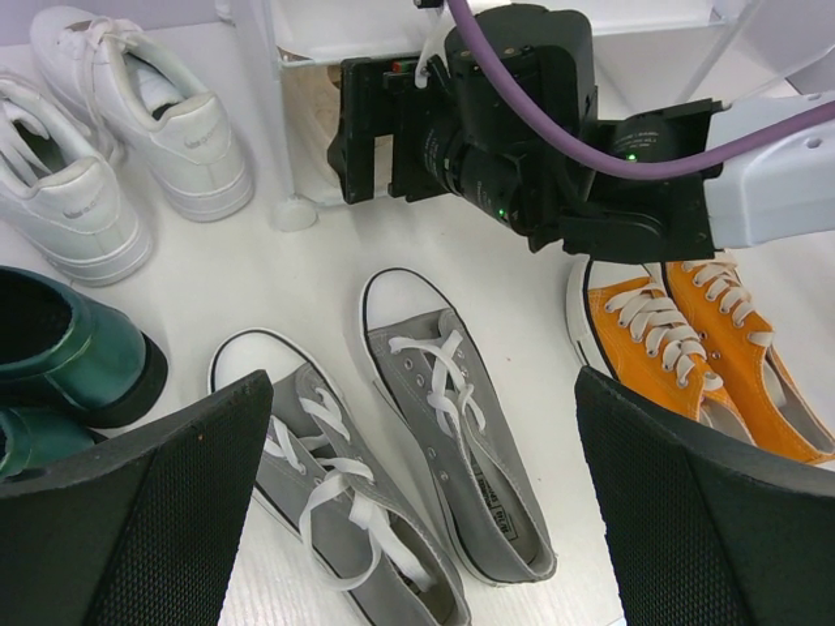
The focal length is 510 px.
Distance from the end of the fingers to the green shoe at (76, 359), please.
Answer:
Around 0.26 m.
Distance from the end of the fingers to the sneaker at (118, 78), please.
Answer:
Around 0.40 m.
